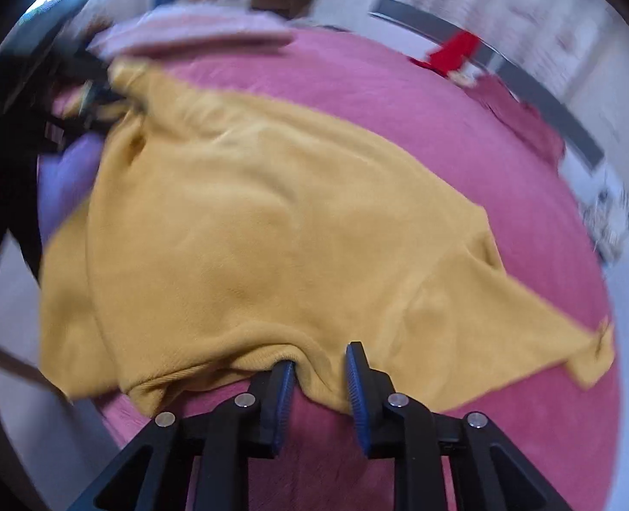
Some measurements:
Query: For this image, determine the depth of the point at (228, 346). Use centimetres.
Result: approximately 11 cm
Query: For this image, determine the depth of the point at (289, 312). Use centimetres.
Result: approximately 13 cm
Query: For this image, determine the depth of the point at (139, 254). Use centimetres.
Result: approximately 12 cm
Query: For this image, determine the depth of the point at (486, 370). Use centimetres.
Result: approximately 13 cm
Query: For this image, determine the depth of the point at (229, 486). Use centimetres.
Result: approximately 4 cm
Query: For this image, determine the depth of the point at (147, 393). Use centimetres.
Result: approximately 9 cm
